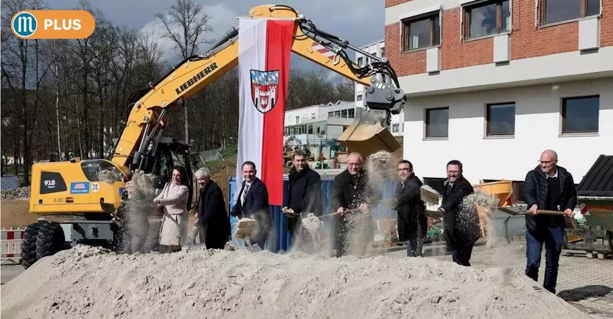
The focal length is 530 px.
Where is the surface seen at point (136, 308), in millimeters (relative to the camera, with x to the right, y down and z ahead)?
(-1570, 1375, 4898)

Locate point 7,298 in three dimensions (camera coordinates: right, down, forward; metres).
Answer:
(-3.25, 1.51, 5.79)

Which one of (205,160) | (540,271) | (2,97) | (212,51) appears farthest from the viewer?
(205,160)

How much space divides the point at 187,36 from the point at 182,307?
1444 inches

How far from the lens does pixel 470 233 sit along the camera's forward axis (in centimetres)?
611

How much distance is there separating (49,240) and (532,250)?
7306mm

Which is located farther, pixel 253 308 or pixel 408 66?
pixel 408 66

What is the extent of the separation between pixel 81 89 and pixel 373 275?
121 feet

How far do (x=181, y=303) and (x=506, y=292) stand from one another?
111 inches

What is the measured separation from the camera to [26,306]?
5.44 m

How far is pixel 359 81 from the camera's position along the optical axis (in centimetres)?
930

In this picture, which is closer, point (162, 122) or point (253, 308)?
point (253, 308)

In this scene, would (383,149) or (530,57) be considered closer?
(383,149)

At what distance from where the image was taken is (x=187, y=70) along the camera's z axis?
10.1 meters

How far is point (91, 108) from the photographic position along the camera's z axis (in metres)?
37.8

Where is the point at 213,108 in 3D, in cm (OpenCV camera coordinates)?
(-912, -502, 5228)

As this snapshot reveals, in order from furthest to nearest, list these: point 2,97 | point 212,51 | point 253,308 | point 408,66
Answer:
point 2,97 → point 408,66 → point 212,51 → point 253,308

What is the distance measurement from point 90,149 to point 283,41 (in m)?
35.0

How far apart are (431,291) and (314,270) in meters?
1.20

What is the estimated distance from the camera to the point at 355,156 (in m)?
6.50

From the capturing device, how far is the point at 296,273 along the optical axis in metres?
4.97

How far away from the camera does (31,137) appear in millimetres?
41750

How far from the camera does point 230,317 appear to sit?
14.9 ft
